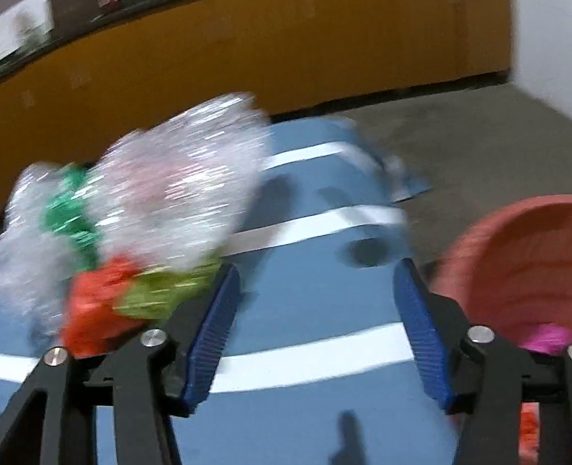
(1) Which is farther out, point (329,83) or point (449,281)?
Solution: Point (329,83).
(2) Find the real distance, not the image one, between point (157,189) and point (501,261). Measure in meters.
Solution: 0.318 m.
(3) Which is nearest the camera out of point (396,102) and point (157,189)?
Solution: Point (157,189).
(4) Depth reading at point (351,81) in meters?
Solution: 1.575 m.
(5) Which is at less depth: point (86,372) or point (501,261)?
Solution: Point (86,372).
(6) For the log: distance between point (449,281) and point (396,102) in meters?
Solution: 1.665 m.
